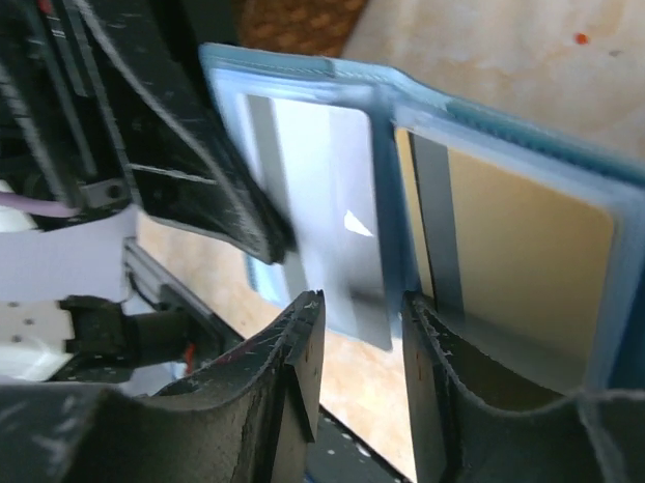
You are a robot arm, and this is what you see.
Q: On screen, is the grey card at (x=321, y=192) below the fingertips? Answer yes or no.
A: no
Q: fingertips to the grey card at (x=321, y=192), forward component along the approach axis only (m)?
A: about 0.017 meters
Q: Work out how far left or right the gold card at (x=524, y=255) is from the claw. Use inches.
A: 1.5 inches right
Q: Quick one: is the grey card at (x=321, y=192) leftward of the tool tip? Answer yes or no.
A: yes
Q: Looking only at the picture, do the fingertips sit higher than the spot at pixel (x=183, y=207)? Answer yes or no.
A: no
